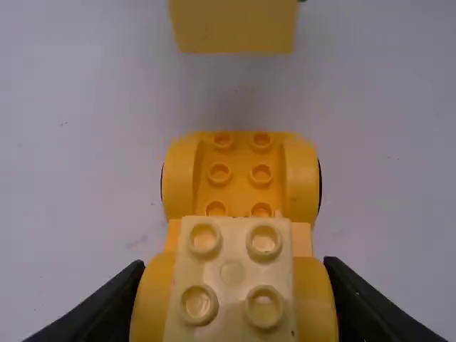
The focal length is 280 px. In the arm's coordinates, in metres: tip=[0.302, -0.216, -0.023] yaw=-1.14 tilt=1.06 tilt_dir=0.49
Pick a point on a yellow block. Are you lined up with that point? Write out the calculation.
Yellow block: at (208, 26)
Spot straight below the gripper: (235, 274)
Gap right in the picture: about -0.003 m
Gap up in the picture: about 0.061 m
Picture right, in the arm's axes = (cos(yaw), sin(yaw)) = (cos(-1.14), sin(-1.14)) = (0.418, -0.909)
Picture up, in the arm's axes = (-sin(yaw), cos(yaw)) = (0.909, 0.418)
Move = gap right * picture right + gap up * picture up = -0.003 * (0.418, -0.909) + 0.061 * (0.909, 0.418) = (0.054, 0.028) m
Goal = tip + move = (0.302, -0.216) + (0.054, 0.028) = (0.356, -0.188) m
Length of the move = sqrt(0.054^2 + 0.028^2) = 0.061 m
Lined up (within 0.02 m)? 0.061 >= 0.02, so no
